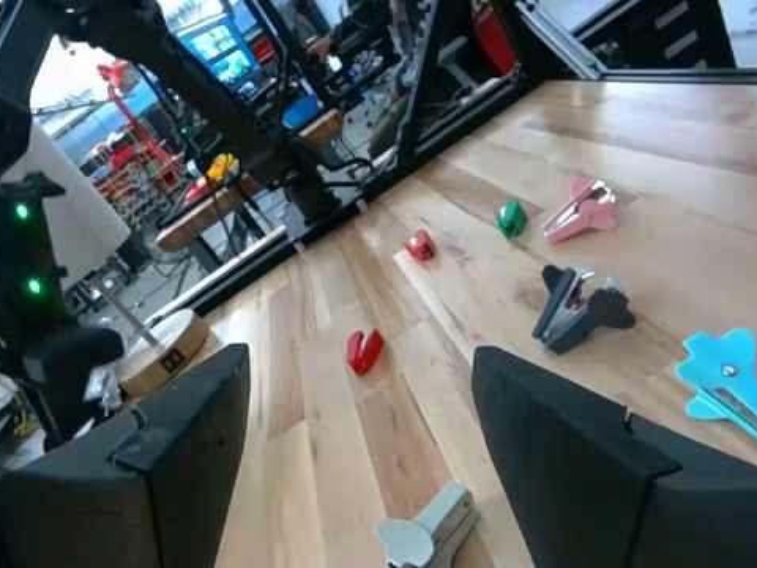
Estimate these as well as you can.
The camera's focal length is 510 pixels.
The distance separating the pink staple remover from the fingertips is 13 inches.
